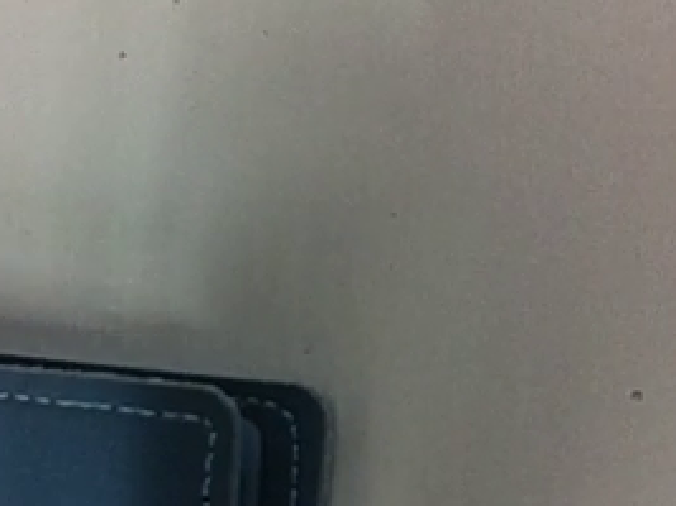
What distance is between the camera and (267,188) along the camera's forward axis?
113 mm

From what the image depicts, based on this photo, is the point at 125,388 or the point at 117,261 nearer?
the point at 125,388

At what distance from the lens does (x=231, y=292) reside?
0.113m

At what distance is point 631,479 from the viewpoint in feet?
0.309

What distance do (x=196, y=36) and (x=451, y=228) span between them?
1.80 inches

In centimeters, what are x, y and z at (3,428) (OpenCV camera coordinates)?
(-4.3, 2.2, 10.5)

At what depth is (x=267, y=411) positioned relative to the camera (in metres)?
0.101

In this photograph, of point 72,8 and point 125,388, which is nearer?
point 125,388

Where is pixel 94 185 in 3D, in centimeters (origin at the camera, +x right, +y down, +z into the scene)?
(-3.5, -1.0, 12.2)

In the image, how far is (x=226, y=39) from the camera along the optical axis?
118 mm

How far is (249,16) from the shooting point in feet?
0.383

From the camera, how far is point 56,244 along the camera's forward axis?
0.124 meters

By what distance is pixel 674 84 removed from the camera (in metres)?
0.097

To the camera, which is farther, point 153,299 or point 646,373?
point 153,299

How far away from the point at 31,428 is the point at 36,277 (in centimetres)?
2.9

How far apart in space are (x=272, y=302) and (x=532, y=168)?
3.7cm

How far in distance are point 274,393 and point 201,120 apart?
0.127ft

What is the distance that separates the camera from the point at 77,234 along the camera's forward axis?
0.403ft

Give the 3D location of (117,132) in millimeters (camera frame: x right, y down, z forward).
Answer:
(-31, -18, 122)
